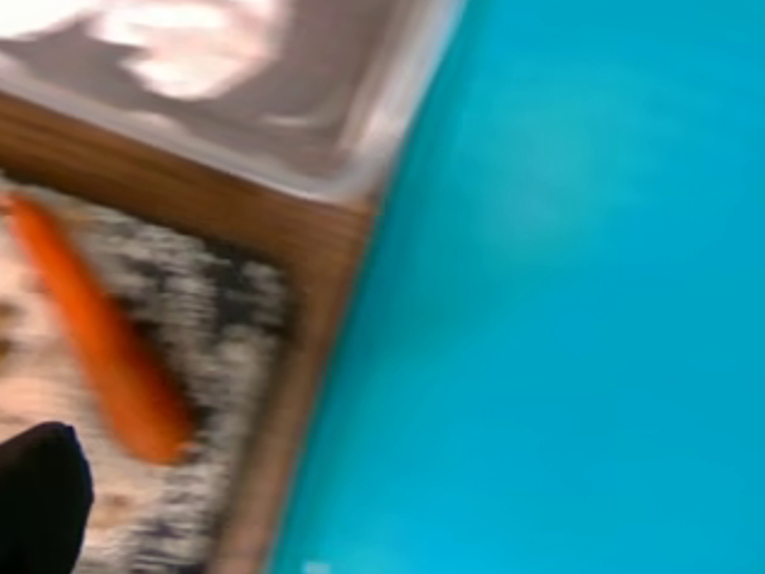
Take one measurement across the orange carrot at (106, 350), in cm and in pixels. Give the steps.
True span: about 13.2 cm
Edges: (5, 193), (179, 462)
Apparent span = sqrt((179 - 5)^2 + (462 - 193)^2) = 320 px
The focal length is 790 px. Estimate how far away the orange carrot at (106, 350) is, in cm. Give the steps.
Distance = focal length * true span / apparent span = 790 * 13.2 / 320 = 32.6 cm
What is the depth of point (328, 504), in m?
0.357
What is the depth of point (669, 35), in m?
0.368
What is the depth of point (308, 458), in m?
0.356
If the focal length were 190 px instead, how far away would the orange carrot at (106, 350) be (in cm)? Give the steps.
Distance = focal length * true span / apparent span = 190 * 13.2 / 320 = 7.8 cm
